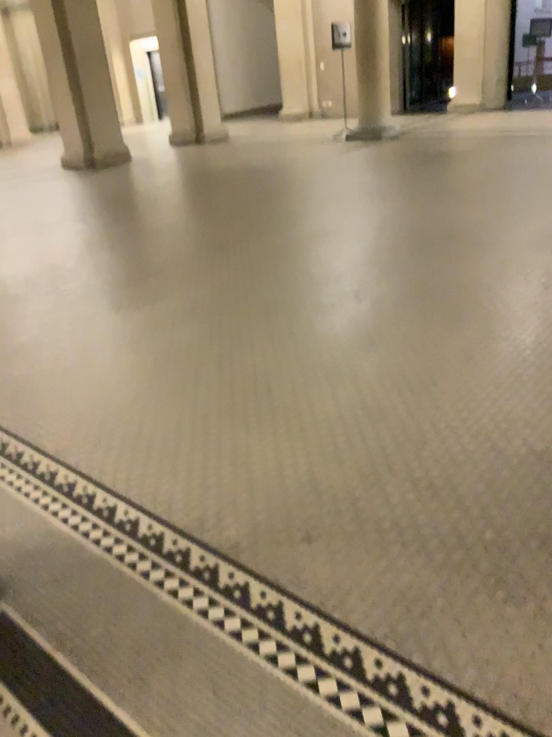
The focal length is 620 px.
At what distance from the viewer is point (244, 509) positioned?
207 cm

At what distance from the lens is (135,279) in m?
4.53

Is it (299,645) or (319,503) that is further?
(319,503)

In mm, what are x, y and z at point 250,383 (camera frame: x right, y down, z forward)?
(-115, 105, 2898)

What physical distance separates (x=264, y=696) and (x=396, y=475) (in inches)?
36.5

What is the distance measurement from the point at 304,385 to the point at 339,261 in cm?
181

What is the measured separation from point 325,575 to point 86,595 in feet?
2.26

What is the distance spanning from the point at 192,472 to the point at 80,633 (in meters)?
0.75

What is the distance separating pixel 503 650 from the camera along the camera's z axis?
58.6 inches

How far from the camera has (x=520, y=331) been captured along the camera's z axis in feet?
10.2

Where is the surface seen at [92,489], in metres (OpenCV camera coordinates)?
(-0.67, 0.47, 2.25)

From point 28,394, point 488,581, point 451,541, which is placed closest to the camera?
point 488,581

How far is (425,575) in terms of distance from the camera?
1.73 m

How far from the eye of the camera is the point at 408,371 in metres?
2.83

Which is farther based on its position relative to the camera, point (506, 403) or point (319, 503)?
point (506, 403)

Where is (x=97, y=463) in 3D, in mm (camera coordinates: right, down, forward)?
(-689, 401, 2404)

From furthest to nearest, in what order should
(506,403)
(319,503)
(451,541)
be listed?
(506,403) > (319,503) > (451,541)

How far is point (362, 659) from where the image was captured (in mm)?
1491

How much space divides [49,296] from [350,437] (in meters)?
2.87

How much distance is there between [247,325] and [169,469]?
137 centimetres

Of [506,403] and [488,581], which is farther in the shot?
[506,403]

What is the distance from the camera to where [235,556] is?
1.87m

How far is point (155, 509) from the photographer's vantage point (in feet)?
6.93
